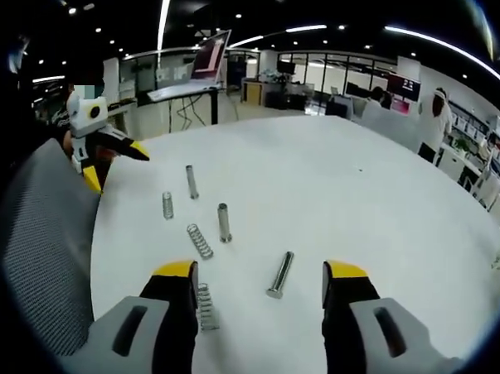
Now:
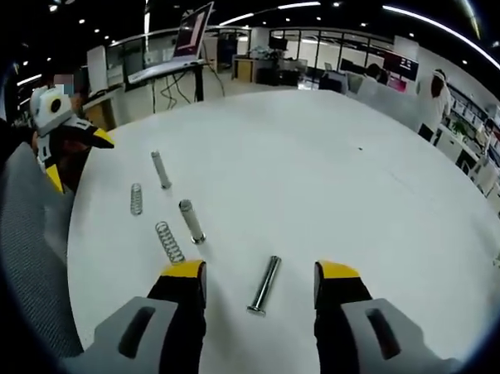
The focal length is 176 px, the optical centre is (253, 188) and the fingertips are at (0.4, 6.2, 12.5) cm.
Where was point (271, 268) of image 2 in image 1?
[287, 261]
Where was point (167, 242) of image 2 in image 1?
[198, 241]
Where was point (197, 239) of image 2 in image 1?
[225, 238]
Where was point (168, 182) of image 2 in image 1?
[196, 193]
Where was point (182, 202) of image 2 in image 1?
[219, 205]
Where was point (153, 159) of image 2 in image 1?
[187, 171]
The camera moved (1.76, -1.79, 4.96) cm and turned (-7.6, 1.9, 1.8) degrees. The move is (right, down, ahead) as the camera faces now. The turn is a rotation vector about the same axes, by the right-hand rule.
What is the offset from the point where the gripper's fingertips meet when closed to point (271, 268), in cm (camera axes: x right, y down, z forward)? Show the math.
In image 1: (287, 261)
Lens distortion: small
With the camera's turn undone = (287, 261) rotated by (7.6, -1.9, -1.8) degrees = (281, 234)
Parallax in y = 234 - 268 = -34 px
Pixels from centre = 234 - 188 = 46 px
Depth = (focal length · move down - pixels from centre · move ahead) / parallax = (176 · (-1.79) - 46 · 4.96) / (-34) = (-315.04 - 228.16) / (-34) = -543.2 / (-34) = 16.0 cm
Right of the camera ≈ 1.8 cm
Down from the camera ≈ 7.9 cm
From the fingertips = (right, down, depth) - fingertips = (1.8, 7.9, 16.0) - (0.4, 6.2, 12.5) = (1.4, 1.7, 3.5) cm
Would closing now pinch that exact spot? no
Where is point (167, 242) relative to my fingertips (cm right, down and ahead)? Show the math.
In image 1: (198, 241)
Lens distortion: too large to triangulate
Estimated depth ≈ 17.5 cm
Right of the camera ≈ -9.7 cm
Down from the camera ≈ 6.2 cm
From the fingertips = (right, down, depth) - fingertips = (-9.7, 6.2, 17.5) - (0.4, 6.2, 12.5) = (-10.1, 0.0, 5.0) cm
Would closing now pinch that exact spot? no
